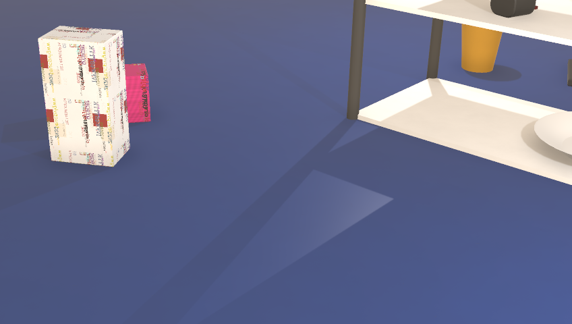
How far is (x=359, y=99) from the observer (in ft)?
4.03

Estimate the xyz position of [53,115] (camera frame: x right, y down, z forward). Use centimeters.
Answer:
(-30.8, -6.2, 104.2)

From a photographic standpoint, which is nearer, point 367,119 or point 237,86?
point 367,119

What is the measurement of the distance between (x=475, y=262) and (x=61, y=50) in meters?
0.57

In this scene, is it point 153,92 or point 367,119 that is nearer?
point 367,119

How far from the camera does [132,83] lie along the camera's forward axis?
3.864 feet

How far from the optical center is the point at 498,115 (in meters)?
1.25

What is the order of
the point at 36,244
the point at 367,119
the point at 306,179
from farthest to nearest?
the point at 367,119, the point at 306,179, the point at 36,244

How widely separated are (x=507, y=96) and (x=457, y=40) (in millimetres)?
370

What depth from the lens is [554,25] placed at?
1044 mm

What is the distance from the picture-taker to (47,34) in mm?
1018

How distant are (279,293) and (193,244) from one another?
0.439 feet

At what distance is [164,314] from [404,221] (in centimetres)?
32.6

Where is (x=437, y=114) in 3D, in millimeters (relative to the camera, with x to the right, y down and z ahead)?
(240, -75, 1247)

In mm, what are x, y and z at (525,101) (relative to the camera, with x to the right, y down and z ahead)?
(399, -101, 1311)

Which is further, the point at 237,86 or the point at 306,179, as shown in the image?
the point at 237,86

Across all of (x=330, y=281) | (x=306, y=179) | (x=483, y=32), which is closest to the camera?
(x=330, y=281)

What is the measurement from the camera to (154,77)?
140.1 cm

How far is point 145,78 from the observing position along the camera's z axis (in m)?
1.18

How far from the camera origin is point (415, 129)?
46.69 inches

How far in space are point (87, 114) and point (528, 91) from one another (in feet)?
2.53

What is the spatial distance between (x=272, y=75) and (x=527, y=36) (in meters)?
0.53

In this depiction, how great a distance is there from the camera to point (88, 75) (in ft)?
3.31
